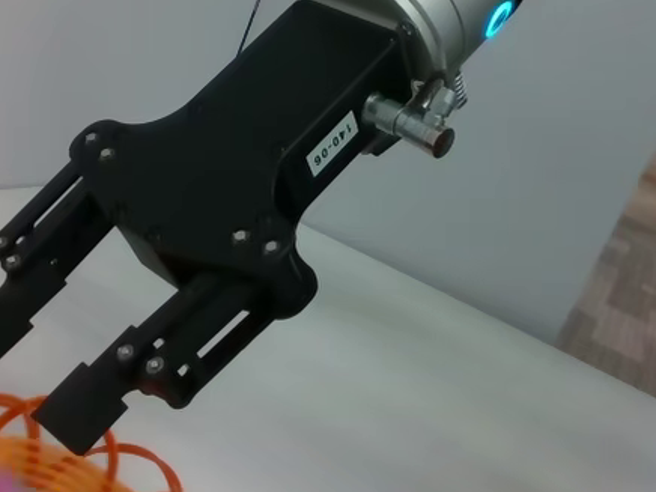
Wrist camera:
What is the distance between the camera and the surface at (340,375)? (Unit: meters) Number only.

0.584

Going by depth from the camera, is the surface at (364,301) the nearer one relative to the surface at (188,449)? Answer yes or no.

No.

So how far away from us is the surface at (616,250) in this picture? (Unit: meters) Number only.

4.596

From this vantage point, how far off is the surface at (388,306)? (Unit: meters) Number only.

0.769

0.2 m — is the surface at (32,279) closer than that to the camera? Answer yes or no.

No.

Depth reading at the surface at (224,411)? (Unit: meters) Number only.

0.473

